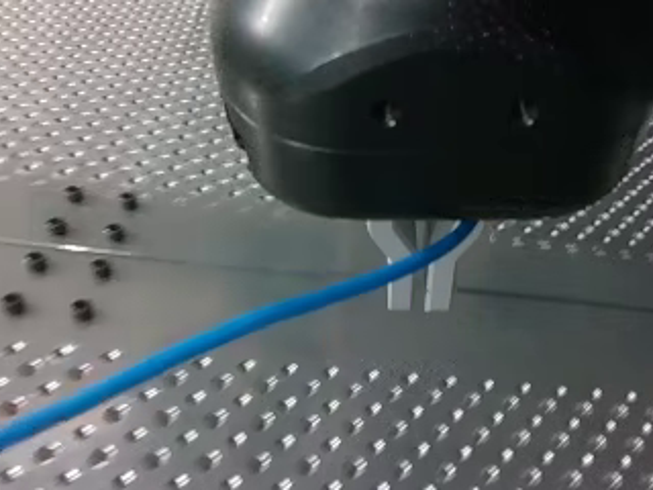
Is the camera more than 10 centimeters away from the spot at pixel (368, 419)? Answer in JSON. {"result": true}
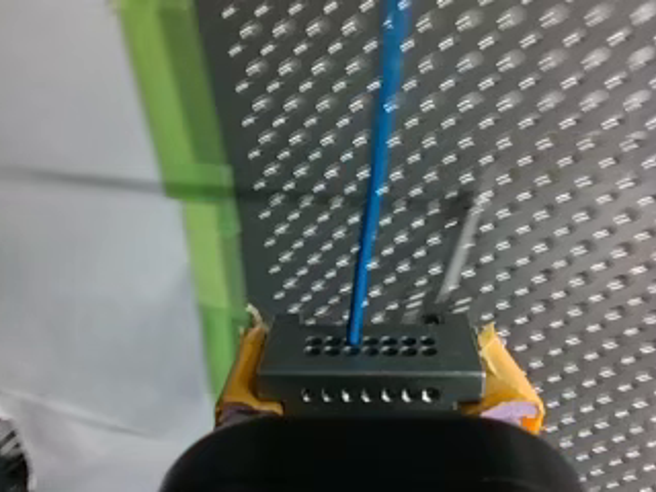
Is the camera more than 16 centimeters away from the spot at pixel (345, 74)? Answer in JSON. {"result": true}
